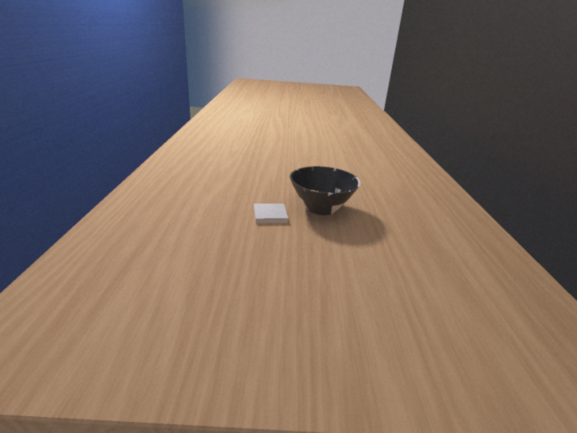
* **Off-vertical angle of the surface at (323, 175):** 28°
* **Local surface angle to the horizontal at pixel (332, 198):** 63°
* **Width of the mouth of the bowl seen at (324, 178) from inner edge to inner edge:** 10.4 cm
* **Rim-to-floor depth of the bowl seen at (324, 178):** 4.4 cm
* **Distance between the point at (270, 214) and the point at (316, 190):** 10.9 cm
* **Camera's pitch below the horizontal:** 28°
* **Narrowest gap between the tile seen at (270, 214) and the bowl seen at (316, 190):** 2.6 cm
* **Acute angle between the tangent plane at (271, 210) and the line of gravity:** 90°
